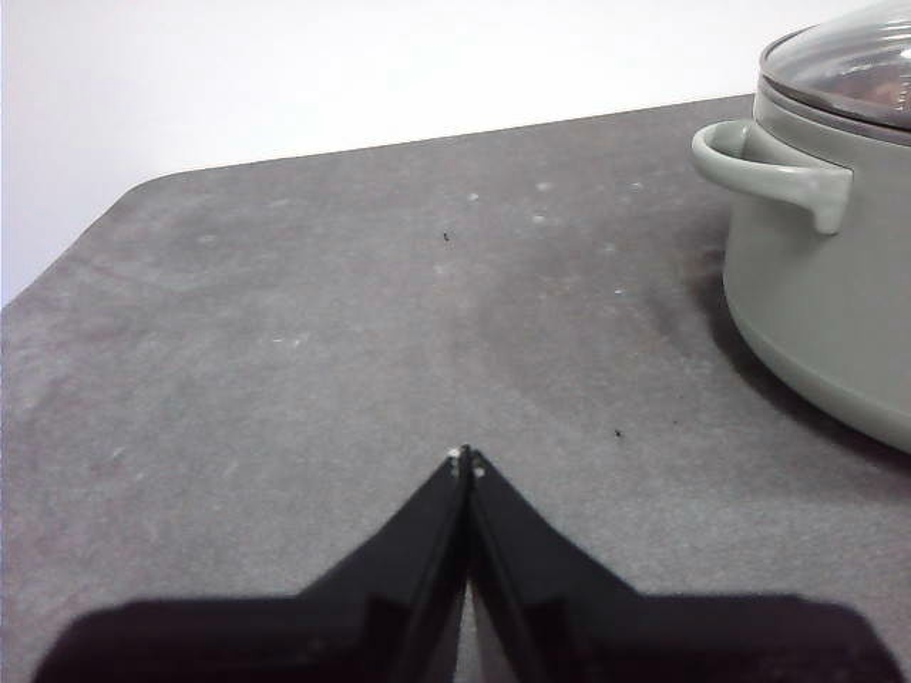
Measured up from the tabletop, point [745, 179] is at 0.12 m.
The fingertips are 0.12 m off the tabletop.
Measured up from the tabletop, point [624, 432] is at 0.00 m.
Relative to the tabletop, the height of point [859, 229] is 0.10 m.
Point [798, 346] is 0.04 m above the tabletop.
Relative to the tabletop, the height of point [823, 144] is 0.13 m.
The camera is 0.21 m above the tabletop.
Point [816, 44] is 0.14 m above the tabletop.
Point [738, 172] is 0.12 m above the tabletop.
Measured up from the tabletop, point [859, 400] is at 0.04 m.
